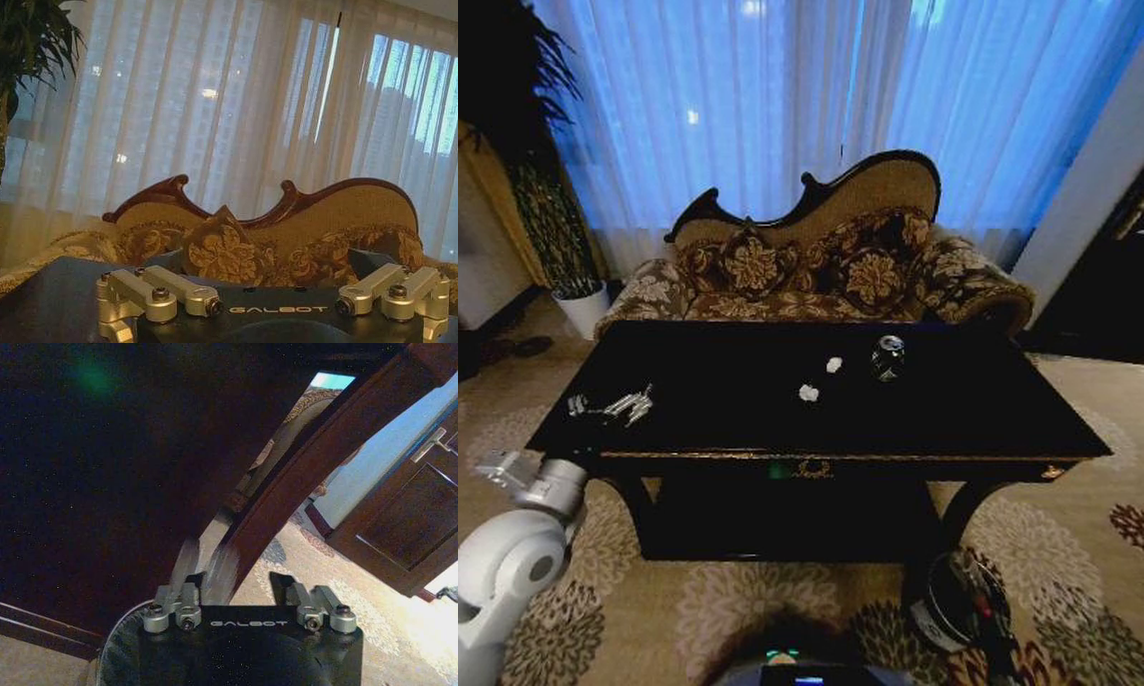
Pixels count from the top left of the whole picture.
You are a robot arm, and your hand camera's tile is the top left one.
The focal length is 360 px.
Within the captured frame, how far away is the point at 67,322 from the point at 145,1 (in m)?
2.388

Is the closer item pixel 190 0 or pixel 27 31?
pixel 27 31

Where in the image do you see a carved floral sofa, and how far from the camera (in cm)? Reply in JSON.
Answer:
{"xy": [264, 232], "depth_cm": 181.6}

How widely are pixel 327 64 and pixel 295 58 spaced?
0.786 ft

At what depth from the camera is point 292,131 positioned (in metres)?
2.513

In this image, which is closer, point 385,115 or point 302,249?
point 302,249

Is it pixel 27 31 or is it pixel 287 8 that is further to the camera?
pixel 287 8

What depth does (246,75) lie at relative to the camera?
246.0 cm

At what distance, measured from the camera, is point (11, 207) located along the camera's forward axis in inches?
92.47

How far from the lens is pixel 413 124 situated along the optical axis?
2.612 m

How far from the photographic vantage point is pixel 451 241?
2.675 m

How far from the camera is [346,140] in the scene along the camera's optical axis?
256.7 centimetres

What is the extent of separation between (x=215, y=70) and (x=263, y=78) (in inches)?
13.19

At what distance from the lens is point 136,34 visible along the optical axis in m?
2.377

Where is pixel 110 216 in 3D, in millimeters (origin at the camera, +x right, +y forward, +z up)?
(-585, 1788, -224)

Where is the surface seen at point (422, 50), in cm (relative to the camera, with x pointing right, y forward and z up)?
(146.1, 259.6, 92.1)

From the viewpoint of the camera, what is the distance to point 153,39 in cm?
238.9

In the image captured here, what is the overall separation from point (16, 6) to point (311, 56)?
1.770m
